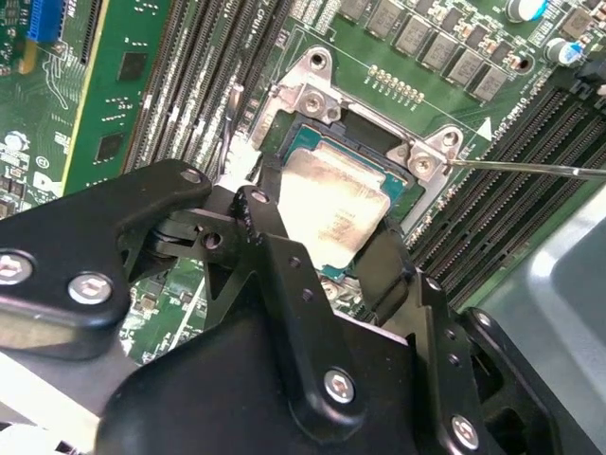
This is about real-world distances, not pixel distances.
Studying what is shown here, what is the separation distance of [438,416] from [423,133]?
0.101 m

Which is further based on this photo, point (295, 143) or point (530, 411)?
point (295, 143)

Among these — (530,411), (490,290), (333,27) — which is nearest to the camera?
(530,411)

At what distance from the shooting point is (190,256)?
101 mm

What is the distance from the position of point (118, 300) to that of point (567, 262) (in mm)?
163

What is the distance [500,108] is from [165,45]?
0.118 meters

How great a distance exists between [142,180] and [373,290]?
0.275 ft

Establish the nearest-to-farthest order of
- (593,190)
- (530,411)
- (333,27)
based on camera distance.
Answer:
(530,411)
(333,27)
(593,190)

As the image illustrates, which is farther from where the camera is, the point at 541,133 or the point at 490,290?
the point at 490,290

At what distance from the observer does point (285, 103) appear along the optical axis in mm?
135

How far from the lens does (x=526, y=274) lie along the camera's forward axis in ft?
0.528

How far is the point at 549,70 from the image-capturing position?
0.126 m

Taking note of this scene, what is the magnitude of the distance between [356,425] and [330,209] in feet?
0.308

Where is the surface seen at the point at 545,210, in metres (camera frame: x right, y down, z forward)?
(0.098, -0.006, 0.148)

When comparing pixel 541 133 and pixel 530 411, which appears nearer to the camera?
pixel 530 411

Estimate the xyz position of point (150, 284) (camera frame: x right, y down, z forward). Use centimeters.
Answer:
(-7.4, 2.9, 18.4)

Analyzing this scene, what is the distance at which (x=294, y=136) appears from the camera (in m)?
0.138

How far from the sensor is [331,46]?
126mm

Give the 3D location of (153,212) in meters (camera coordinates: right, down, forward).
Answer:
(-0.034, -0.003, 0.086)

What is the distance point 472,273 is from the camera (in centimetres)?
16.7

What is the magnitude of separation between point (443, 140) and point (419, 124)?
0.44 inches

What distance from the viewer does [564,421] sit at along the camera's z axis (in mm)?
86

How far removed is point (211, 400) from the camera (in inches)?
2.22
